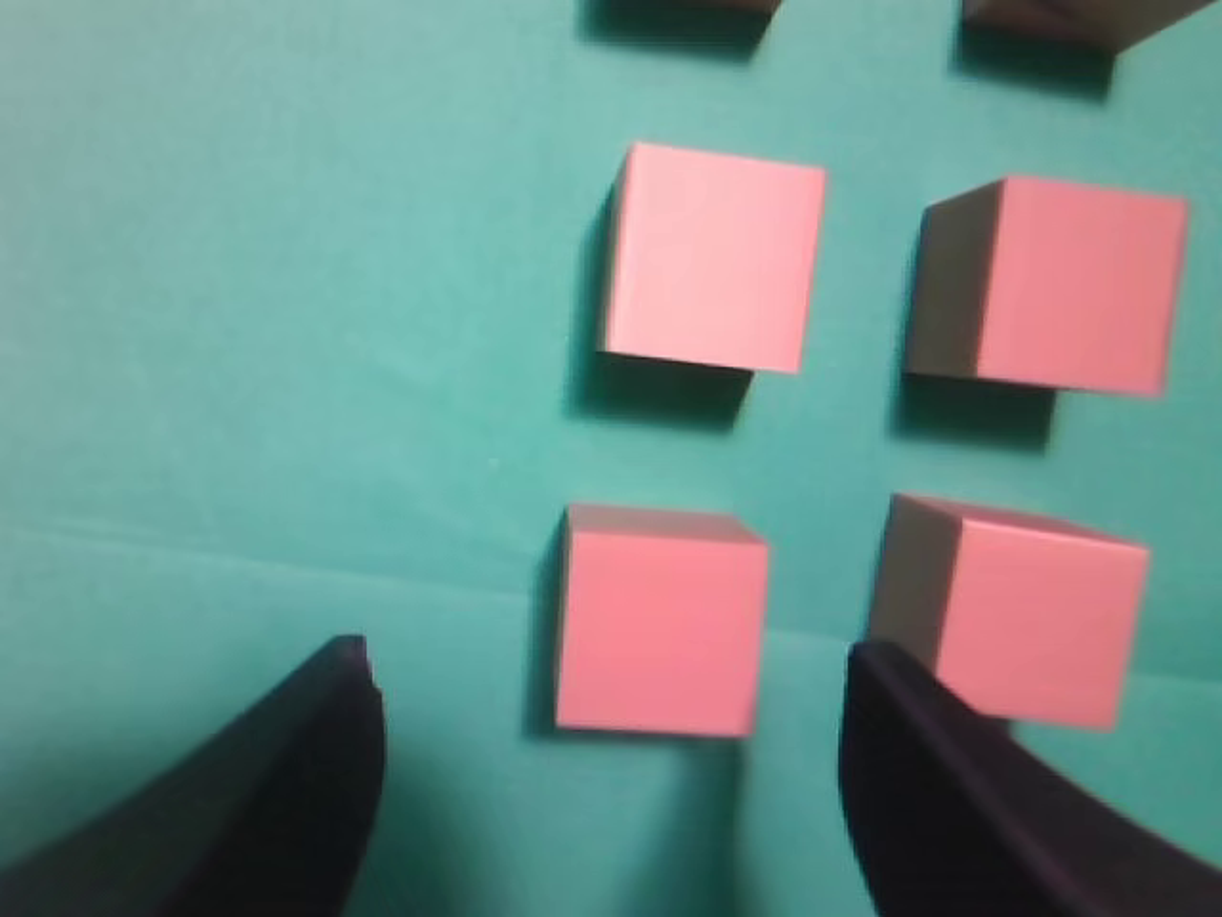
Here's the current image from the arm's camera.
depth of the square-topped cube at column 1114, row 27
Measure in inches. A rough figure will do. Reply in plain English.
Around 6in.
